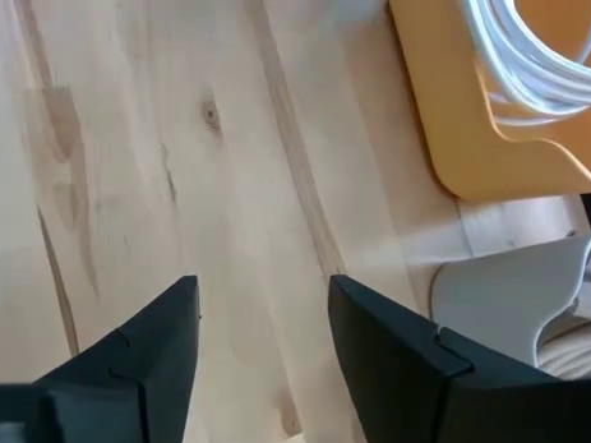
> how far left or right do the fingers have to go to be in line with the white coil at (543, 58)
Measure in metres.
right 0.14
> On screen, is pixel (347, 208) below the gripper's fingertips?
no
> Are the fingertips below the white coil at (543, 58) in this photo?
yes
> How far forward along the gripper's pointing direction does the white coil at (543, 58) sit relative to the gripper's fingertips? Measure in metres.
0.12
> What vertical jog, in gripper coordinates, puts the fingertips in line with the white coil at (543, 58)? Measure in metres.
up 0.06
